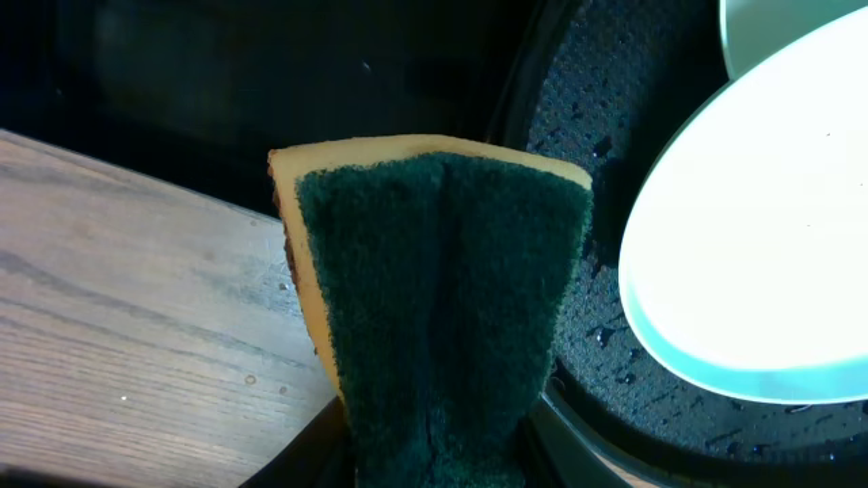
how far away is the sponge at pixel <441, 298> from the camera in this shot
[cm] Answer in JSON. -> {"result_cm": 6.8}
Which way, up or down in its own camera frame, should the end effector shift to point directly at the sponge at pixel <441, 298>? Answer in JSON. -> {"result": "up"}
